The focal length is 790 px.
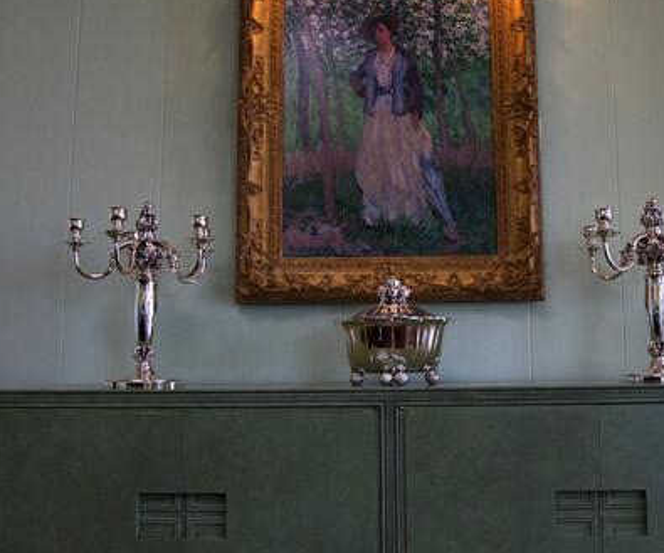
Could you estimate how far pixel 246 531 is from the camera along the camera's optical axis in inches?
75.3

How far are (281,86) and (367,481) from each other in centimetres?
136

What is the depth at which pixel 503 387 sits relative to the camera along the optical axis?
190 cm

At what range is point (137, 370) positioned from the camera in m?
2.41

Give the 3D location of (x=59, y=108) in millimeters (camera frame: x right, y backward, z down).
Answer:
(-902, -2720, -559)

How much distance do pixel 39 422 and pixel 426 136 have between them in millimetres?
1437

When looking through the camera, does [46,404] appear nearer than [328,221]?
Yes

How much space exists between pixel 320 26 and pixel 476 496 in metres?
1.62

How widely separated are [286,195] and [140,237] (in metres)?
0.48

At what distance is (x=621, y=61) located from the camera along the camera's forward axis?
2.59 m

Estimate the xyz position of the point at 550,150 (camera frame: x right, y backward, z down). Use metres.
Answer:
(0.72, -2.57, -0.42)

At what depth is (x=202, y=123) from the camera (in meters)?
2.67

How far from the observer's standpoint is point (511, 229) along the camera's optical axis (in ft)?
8.19

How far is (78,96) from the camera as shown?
272cm

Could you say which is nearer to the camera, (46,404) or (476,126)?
(46,404)

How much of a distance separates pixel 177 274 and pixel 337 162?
63 cm

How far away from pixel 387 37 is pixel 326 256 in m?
0.76

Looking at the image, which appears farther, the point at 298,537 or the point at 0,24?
the point at 0,24

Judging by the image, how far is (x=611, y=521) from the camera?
184 cm

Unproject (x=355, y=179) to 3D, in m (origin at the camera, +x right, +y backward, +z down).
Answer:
(0.08, -2.58, -0.32)

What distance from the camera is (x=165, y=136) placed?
2675 mm
